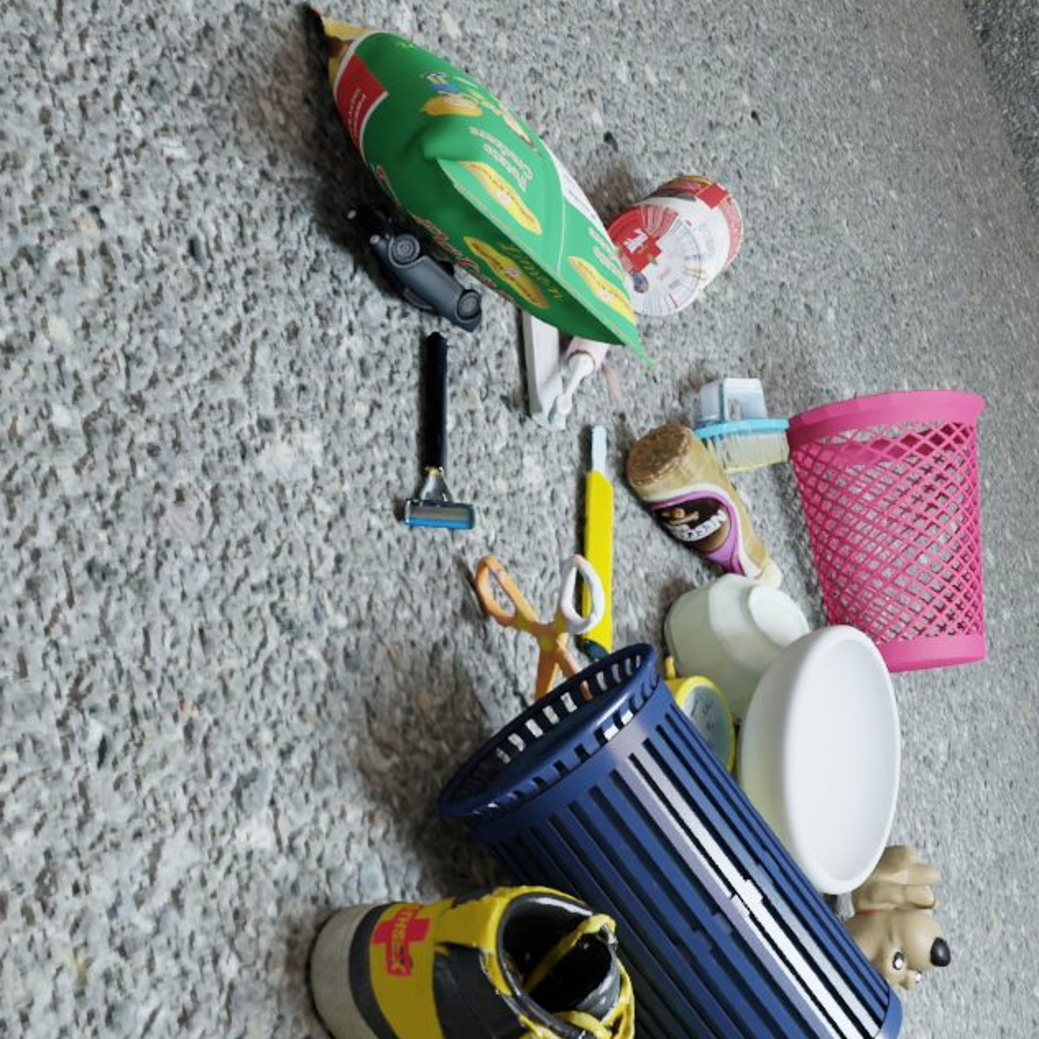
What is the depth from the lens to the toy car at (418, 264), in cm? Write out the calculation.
Opposite edges: (350, 212), (477, 327)
True size across the view ≈ 10.3 cm
Apparent size = sqrt((477 - 350)^2 + (327 - 212)^2) = 171 px
Focal length ≈ 1510 px
Distance from the camera = focal length * true size / apparent size = 1510 * 10.3 / 171 = 91.0 cm
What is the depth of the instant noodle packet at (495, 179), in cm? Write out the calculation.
Opposite edges: (307, 10), (638, 343)
True size across the view ≈ 28.6 cm
Apparent size = sqrt((638 - 307)^2 + (343 - 10)^2) = 470 px
Distance from the camera = focal length * true size / apparent size = 1510 * 28.6 / 470 = 91.9 cm
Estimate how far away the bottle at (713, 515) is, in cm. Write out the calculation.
Opposite edges: (651, 430), (777, 587)
True size across the view ≈ 15.2 cm
Apparent size = sqrt((777 - 651)^2 + (587 - 430)^2) = 201 px
Distance from the camera = focal length * true size / apparent size = 1510 * 15.2 / 201 = 114.2 cm
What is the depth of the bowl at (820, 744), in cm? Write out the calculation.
Opposite edges: (834, 626), (822, 894)
True size across the view ≈ 18.1 cm
Apparent size = sqrt((834 - 822)^2 + (894 - 626)^2) = 268 px
Distance from the camera = focal length * true size / apparent size = 1510 * 18.1 / 268 = 102.0 cm
